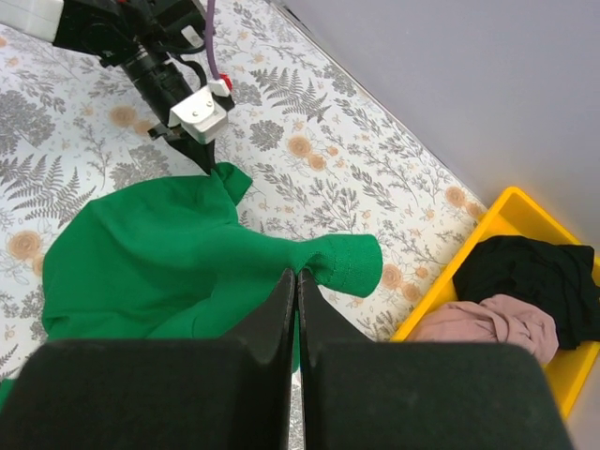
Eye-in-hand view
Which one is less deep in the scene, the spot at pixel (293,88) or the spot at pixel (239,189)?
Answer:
spot at pixel (239,189)
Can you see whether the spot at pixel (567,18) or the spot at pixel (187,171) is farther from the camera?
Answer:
spot at pixel (187,171)
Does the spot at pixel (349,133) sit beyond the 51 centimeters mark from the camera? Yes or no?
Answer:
Yes
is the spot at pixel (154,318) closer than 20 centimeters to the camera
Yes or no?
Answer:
No
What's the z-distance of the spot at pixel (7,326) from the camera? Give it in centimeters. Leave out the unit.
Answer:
46.0
